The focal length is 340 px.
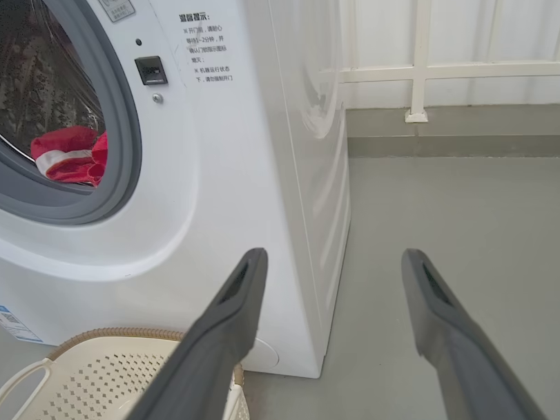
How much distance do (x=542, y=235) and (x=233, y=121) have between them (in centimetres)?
73.7

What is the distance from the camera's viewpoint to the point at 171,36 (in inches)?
10.08

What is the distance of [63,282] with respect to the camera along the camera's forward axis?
0.489 meters

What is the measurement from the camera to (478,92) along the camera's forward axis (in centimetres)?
113.8

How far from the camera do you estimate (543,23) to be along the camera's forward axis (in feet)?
3.061

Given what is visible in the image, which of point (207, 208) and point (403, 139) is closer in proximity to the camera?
point (207, 208)

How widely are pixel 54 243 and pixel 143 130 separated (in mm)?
249

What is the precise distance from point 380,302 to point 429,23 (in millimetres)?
875

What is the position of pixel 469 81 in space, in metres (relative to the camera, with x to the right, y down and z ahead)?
(0.664, -0.452, 1.130)

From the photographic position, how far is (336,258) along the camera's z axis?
0.618 meters

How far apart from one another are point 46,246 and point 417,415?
559 mm

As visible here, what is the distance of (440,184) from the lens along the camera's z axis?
0.909 meters

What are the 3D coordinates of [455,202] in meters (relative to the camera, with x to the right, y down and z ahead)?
(0.454, -0.019, 0.827)

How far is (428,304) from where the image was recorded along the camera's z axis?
7.9cm

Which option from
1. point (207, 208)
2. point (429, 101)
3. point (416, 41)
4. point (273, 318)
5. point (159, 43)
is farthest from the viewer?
point (429, 101)

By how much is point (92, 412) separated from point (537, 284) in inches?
31.07

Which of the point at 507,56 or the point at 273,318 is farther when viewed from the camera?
the point at 507,56

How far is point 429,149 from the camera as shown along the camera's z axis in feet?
3.388

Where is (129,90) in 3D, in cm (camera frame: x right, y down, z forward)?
(-12.9, -10.2, 31.5)

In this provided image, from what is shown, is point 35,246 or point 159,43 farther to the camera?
point 35,246

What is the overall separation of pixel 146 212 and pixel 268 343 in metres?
0.233

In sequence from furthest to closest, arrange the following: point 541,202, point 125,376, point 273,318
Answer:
point 541,202 → point 125,376 → point 273,318

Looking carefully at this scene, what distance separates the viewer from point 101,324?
540 mm
